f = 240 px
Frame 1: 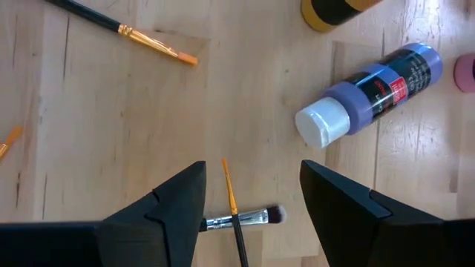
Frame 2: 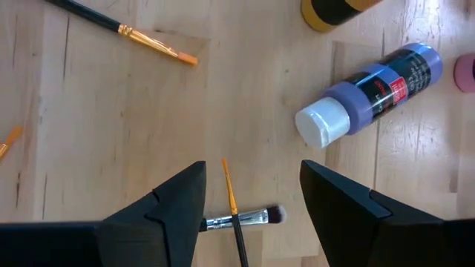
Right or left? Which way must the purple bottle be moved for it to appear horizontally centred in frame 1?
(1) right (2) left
2
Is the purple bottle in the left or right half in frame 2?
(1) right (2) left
1
